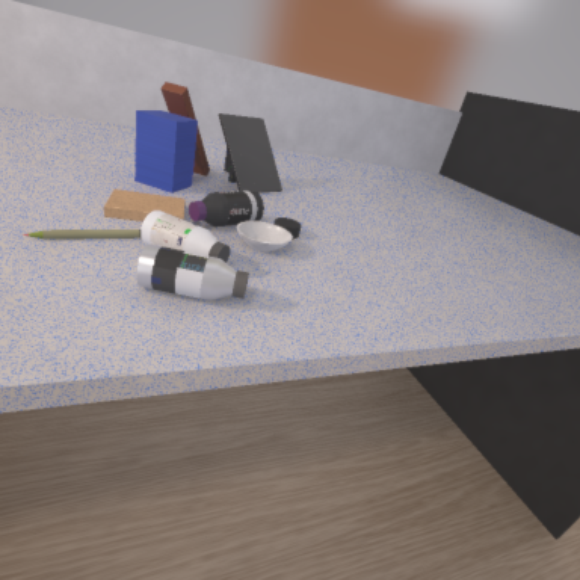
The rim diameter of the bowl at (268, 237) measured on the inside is 8cm.
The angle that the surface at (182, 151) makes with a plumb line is 0 degrees.
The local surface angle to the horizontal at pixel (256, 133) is 52 degrees.
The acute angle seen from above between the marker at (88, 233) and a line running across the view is 30 degrees.
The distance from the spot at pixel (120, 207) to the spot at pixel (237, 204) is 17cm.
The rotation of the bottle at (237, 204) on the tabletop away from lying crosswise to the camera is 44 degrees.
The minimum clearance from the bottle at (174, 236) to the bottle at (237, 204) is 6cm.
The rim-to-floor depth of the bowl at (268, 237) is 2cm.
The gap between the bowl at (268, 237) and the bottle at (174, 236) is 6cm.
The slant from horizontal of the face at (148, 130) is 90 degrees.
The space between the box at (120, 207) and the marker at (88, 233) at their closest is 5cm.
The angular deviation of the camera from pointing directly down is 62 degrees.
